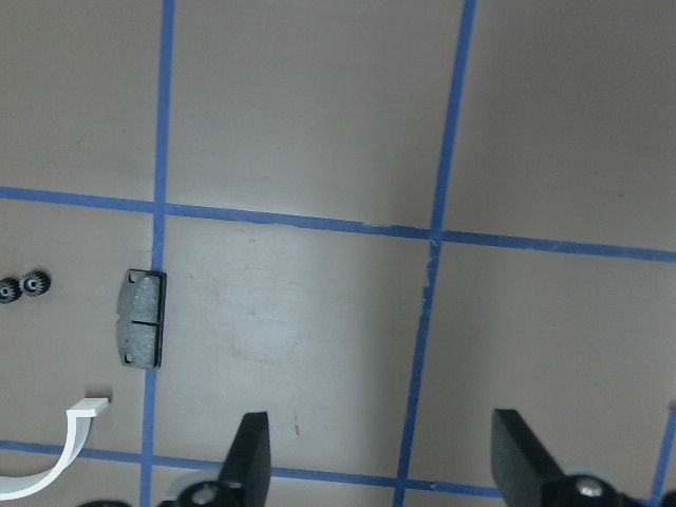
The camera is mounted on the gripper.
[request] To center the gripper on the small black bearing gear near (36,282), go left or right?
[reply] left
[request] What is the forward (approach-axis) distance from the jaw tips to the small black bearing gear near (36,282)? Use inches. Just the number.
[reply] 10.6
